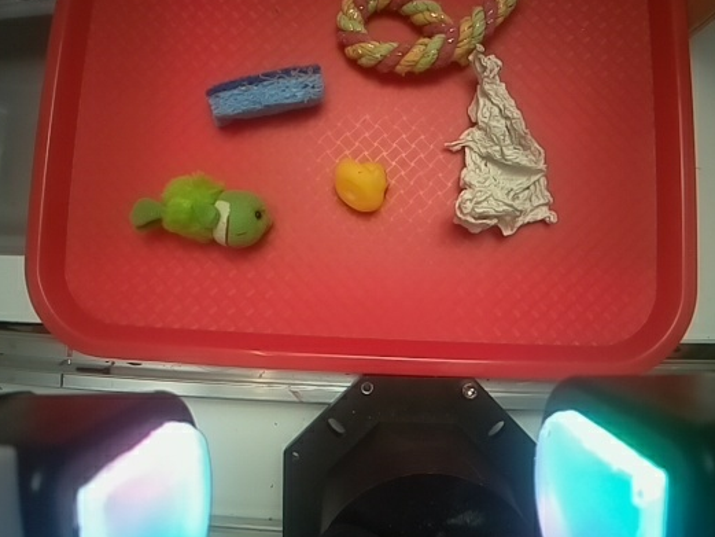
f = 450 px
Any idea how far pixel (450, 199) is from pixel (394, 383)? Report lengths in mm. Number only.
118
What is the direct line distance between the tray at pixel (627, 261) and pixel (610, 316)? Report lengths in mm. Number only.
37
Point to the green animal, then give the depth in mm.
(202, 210), 247 mm
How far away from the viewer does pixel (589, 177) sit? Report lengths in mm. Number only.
282
